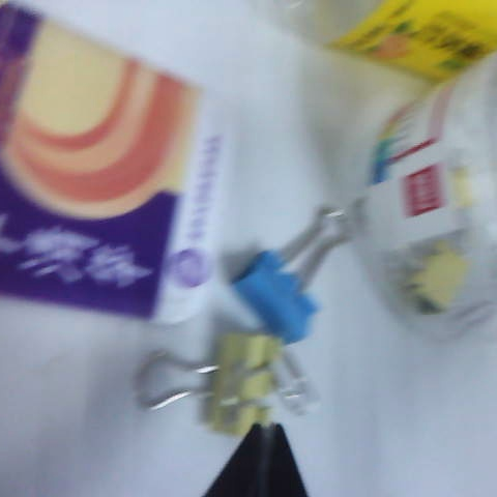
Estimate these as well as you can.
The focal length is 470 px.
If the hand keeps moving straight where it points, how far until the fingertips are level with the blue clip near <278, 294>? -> Close to 48 millimetres.
